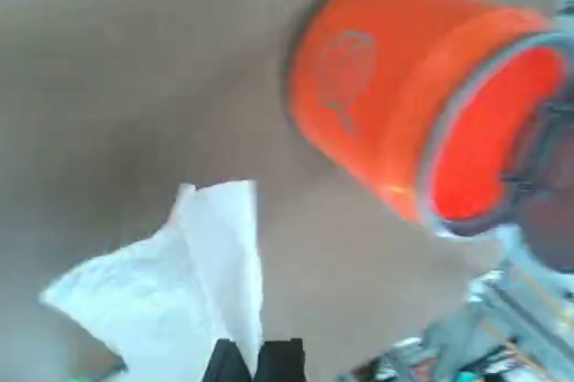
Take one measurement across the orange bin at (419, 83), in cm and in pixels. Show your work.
Physical span: about 21.7 cm
Opposite edges: (305, 28), (518, 140)
Apparent span = sqrt((518 - 305)^2 + (140 - 28)^2) = 241 px
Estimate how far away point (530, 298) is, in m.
2.743
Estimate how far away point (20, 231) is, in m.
0.406
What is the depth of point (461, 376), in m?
2.840
